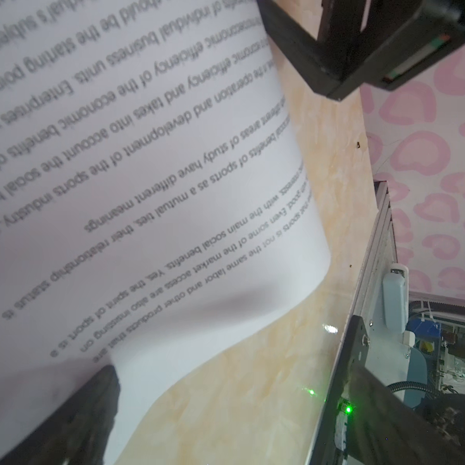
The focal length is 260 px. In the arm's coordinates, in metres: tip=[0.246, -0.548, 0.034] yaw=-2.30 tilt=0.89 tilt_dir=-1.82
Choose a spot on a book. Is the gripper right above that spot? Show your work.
Book: at (94, 226)
Spot straight below the gripper: (171, 348)
Gap right in the picture ≈ -0.030 m
Gap up in the picture ≈ 0.053 m
Picture right, in the arm's axes = (cos(yaw), sin(yaw)) = (cos(-2.30), sin(-2.30)) = (-0.666, -0.746)
Picture up, in the arm's axes = (-sin(yaw), cos(yaw)) = (0.746, -0.666)
Move = gap right × picture right + gap up × picture up = -0.030 × (-0.666, -0.746) + 0.053 × (0.746, -0.666) = (0.060, -0.013) m
Target = tip + move = (0.246, -0.548) + (0.060, -0.013) = (0.306, -0.561) m
Length of the move = √(0.060² + (-0.013)²) = 0.061 m
Lined up (within 0.02 m)? 0.061 ≥ 0.02, so no
